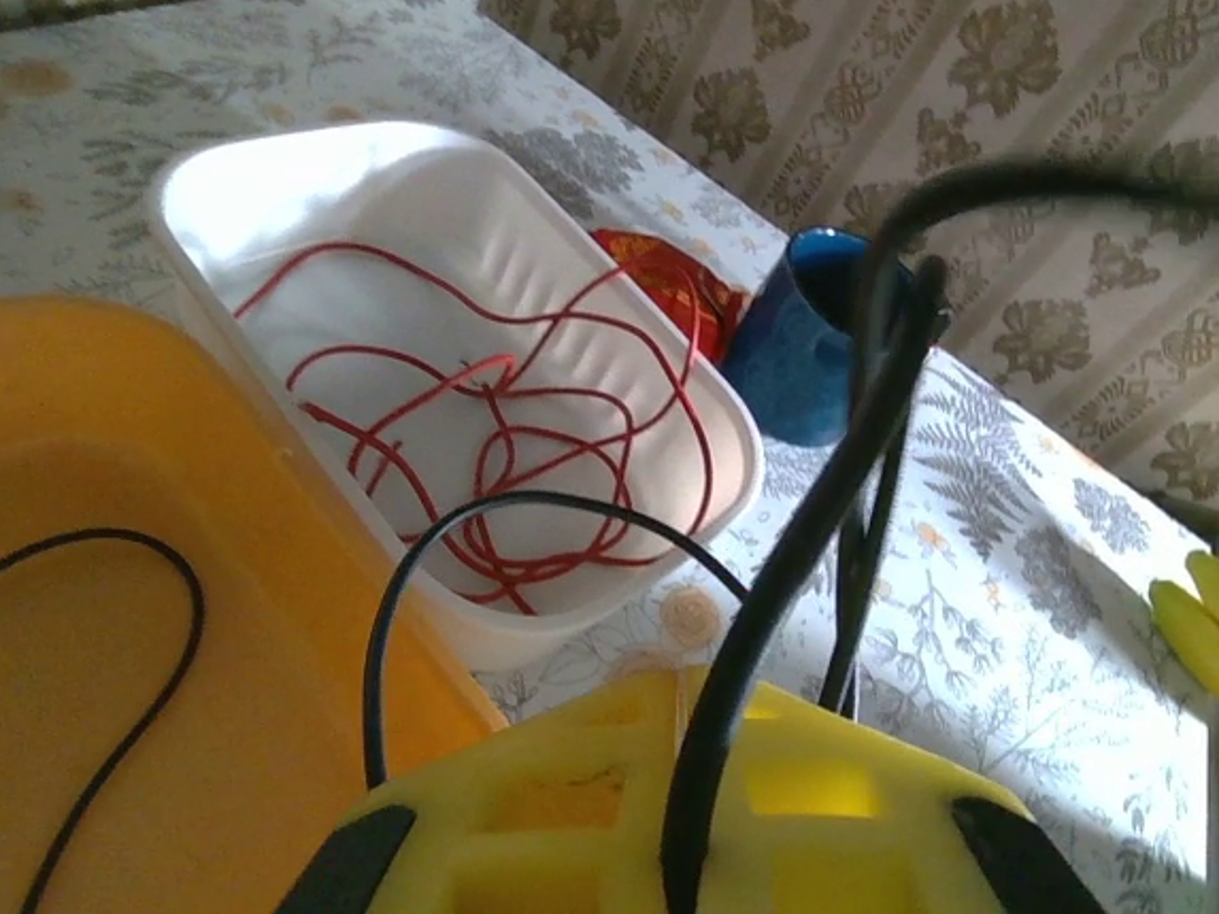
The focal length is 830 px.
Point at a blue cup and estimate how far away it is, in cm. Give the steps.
Pixel: (790, 353)
Opposite edges: (779, 439), (802, 229)
Apparent span = sqrt((802 - 779)^2 + (439 - 229)^2) = 211 px
Actual span ≈ 10.8 cm
Depth = focal length * actual span / apparent span = 830 * 10.8 / 211 = 42.5 cm
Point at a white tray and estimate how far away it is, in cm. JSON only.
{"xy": [420, 192], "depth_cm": 40.5}
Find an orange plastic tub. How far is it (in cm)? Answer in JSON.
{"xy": [113, 426], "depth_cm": 28.9}
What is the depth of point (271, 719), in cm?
26.2
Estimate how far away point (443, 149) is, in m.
0.391
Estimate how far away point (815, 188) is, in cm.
61.3
